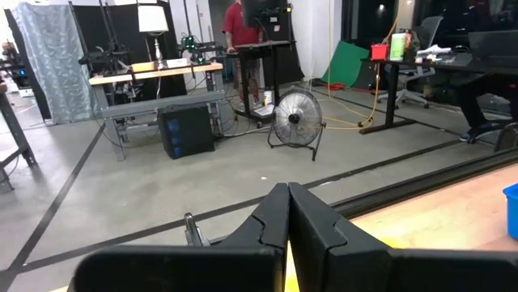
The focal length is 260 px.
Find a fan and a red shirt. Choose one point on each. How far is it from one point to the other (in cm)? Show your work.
Fan: at (297, 124), depth ≈ 232.7 cm
Red shirt: at (245, 35), depth ≈ 308.9 cm
Difference across the image ≈ 123.4 cm
Depth difference = 308.9 - 232.7 = 76.2 cm
Distance = √(difference across the image² + depth difference²) = √(123.4² + 76.2²) = 145.0 cm
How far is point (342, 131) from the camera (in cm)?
284.9
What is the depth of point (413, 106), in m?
3.470
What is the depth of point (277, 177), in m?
2.078
